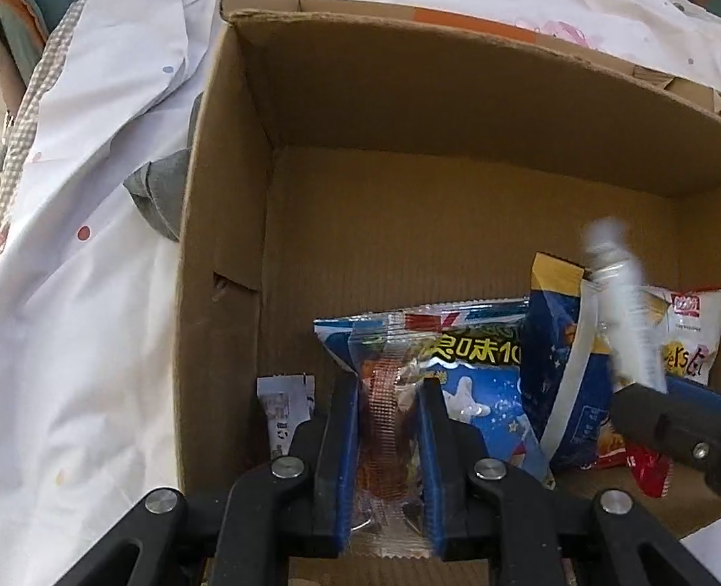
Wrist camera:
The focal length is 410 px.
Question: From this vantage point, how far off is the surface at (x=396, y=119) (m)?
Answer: 0.177 m

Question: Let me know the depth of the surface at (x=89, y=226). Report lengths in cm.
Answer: 24.3 cm

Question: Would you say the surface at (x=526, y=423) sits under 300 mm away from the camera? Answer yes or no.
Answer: yes

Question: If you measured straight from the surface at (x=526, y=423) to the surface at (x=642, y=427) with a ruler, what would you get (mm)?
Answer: 49 mm

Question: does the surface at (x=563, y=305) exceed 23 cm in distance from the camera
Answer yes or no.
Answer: no

